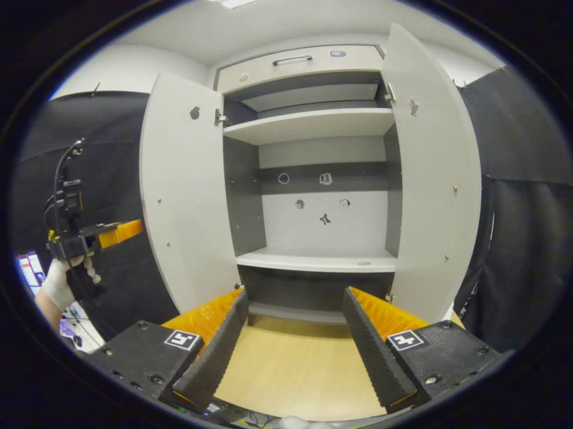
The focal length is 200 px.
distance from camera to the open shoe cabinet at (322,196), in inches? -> 30.3
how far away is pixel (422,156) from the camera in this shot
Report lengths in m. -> 0.255
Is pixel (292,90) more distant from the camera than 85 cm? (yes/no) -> no
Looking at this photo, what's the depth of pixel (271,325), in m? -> 0.730
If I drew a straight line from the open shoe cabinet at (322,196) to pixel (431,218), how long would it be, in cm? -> 54.1
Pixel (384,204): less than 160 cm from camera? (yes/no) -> yes
